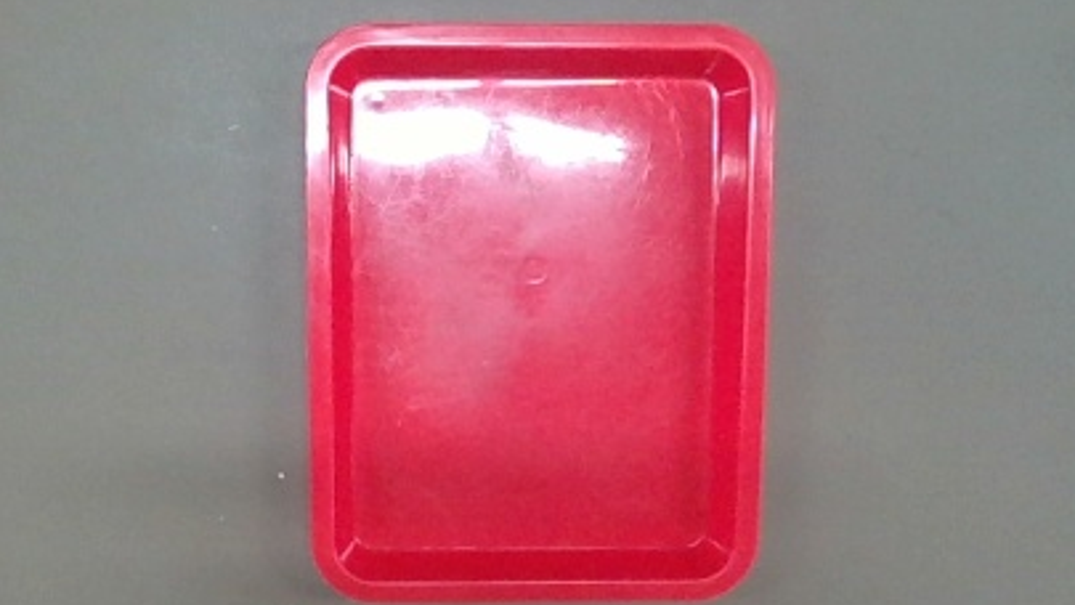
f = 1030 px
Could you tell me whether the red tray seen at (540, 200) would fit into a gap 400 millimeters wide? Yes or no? Yes.
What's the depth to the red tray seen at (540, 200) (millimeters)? 611
